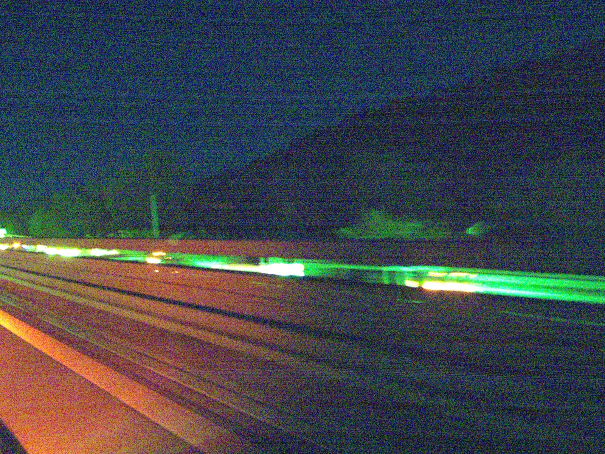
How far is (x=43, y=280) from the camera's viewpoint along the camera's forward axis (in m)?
10.9

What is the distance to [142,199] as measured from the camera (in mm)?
75482

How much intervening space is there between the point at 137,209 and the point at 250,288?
211 ft

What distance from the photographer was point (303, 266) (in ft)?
10.2

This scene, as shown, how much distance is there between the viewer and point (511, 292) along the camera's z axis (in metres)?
2.16

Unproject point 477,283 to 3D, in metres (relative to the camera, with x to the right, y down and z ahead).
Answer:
(1.04, 0.33, 2.31)

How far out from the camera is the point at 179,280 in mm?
19932

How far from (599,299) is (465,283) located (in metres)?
0.67

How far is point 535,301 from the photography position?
79.6 inches

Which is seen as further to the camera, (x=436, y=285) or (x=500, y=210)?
(x=500, y=210)

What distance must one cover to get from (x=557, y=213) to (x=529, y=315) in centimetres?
4187

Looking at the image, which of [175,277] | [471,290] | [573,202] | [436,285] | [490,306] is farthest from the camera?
[573,202]

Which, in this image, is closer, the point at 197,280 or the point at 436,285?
the point at 436,285

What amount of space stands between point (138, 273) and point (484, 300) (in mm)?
15649

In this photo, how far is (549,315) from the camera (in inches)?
77.7

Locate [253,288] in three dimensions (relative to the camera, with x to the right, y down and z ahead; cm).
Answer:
(-269, 325, 2027)

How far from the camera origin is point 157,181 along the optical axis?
252 feet

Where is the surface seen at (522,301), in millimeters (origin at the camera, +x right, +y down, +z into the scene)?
(1148, 379, 2038)

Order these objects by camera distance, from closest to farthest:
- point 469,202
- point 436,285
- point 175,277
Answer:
point 436,285
point 175,277
point 469,202

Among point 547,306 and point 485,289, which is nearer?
point 547,306

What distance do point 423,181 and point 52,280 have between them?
114ft

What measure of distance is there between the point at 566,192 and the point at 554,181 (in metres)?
6.43

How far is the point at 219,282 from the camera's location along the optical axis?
899 inches
